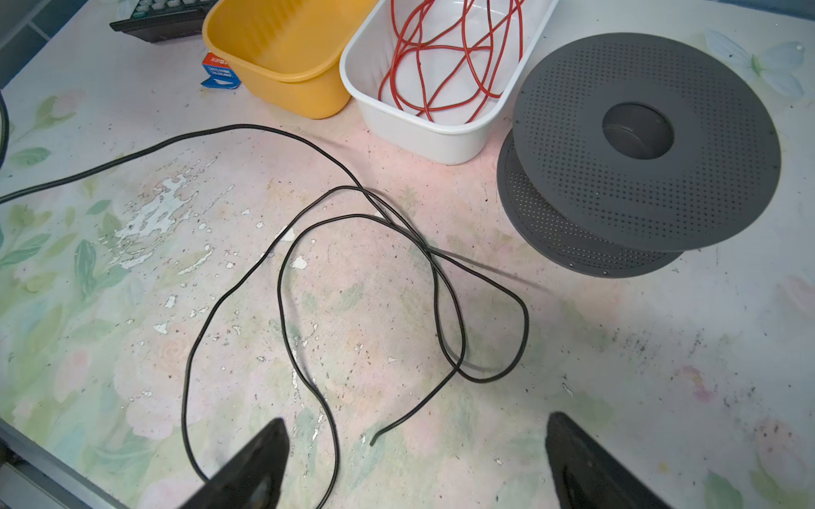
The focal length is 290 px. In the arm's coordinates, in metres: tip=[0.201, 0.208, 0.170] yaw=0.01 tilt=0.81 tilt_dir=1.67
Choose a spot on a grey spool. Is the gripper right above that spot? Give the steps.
Grey spool: at (564, 242)
Spot straight below the gripper: (428, 397)
Offset right in the picture ≈ 0.133 m
Offset up in the picture ≈ 0.127 m
Picture right, in the arm's axes = (cos(yaw), sin(yaw)) = (cos(0.01), sin(0.01)) = (1.000, 0.010)
Picture up, in the arm's axes = (-sin(yaw), cos(yaw)) = (-0.010, 1.000)
Move = offset right * picture right + offset up * picture up = 0.133 * (1.000, 0.010) + 0.127 * (-0.010, 1.000) = (0.132, 0.128) m
Goal = tip + move = (0.201, 0.208) + (0.132, 0.128) = (0.333, 0.336) m
Distance to move = sqrt(0.132^2 + 0.128^2) = 0.184 m
Lined up (within 0.02 m)? 0.184 >= 0.02, so no
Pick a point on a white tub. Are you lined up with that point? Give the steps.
White tub: at (445, 140)
Spot straight below the gripper: (428, 397)
Offset right in the picture ≈ 0.023 m
Offset up in the picture ≈ 0.202 m
Picture right, in the arm's axes = (cos(yaw), sin(yaw)) = (cos(0.01), sin(0.01)) = (1.000, 0.010)
Picture up, in the arm's axes = (-sin(yaw), cos(yaw)) = (-0.010, 1.000)
Move = offset right * picture right + offset up * picture up = 0.023 * (1.000, 0.010) + 0.202 * (-0.010, 1.000) = (0.021, 0.202) m
Goal = tip + move = (0.201, 0.208) + (0.021, 0.202) = (0.222, 0.410) m
Distance to move = sqrt(0.021^2 + 0.202^2) = 0.203 m
Lined up (within 0.02 m)? 0.203 >= 0.02, so no
